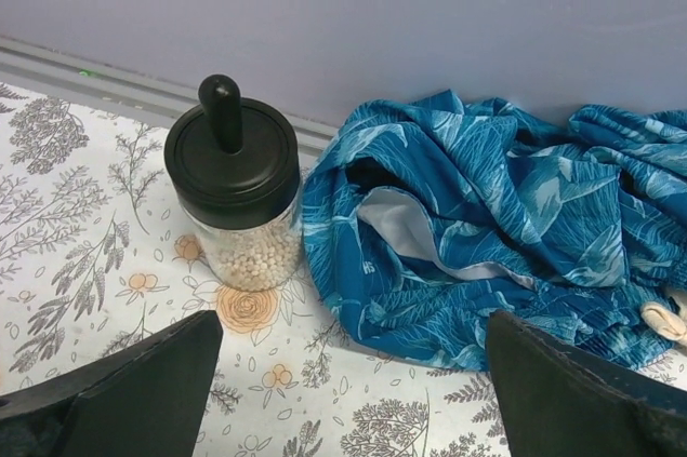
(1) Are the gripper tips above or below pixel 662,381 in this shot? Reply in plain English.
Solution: In the shot, the gripper tips are above pixel 662,381.
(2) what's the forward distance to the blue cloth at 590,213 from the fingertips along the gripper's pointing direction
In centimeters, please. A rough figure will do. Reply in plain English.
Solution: The fingertips would draw even with the blue cloth at 590,213 after a forward move of 13 cm.
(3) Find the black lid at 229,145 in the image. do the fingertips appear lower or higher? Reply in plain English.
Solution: In the image, the fingertips appear lower than the black lid at 229,145.
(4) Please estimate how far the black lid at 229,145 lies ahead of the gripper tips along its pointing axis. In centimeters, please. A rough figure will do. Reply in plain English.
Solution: The forward distance from the fingertips along the approach axis to the black lid at 229,145 is 9 cm.
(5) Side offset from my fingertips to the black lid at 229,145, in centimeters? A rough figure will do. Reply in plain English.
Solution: The side-to-side move that centers the gripper on the black lid at 229,145 is 5 cm left.
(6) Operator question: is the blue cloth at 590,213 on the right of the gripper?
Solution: Yes.
